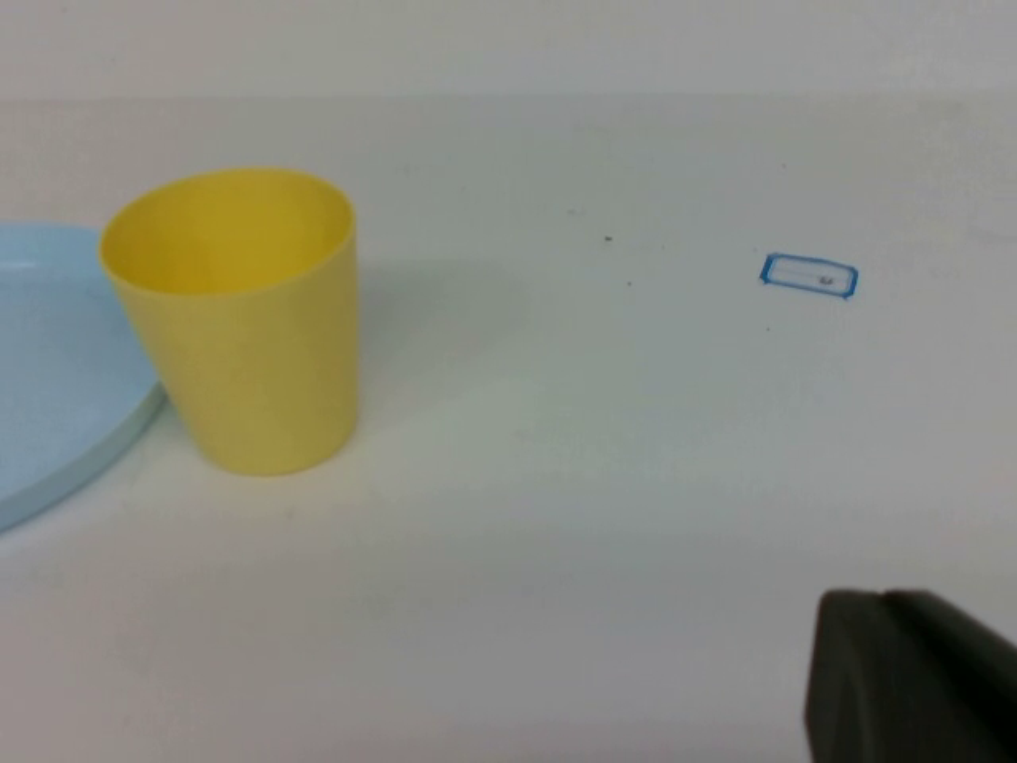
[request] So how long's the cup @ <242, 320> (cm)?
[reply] Looks like 10.2 cm.
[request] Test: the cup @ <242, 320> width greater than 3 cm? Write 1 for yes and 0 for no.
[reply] 1
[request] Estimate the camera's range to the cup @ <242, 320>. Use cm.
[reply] I'd estimate 27.0 cm.
